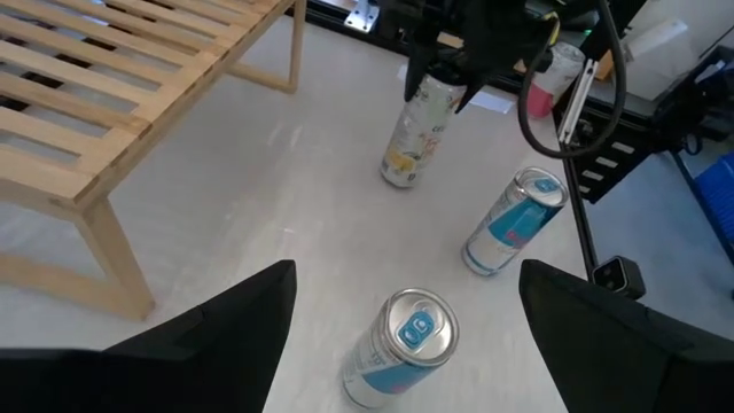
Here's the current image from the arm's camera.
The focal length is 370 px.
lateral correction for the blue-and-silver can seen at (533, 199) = right
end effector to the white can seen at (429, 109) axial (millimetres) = 307
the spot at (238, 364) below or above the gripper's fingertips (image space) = below
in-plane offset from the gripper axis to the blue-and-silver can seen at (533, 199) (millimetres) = 139 to the right, then 51 down
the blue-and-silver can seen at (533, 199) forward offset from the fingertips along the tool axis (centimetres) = 23
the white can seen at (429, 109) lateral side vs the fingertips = right
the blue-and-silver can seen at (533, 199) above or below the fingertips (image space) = above
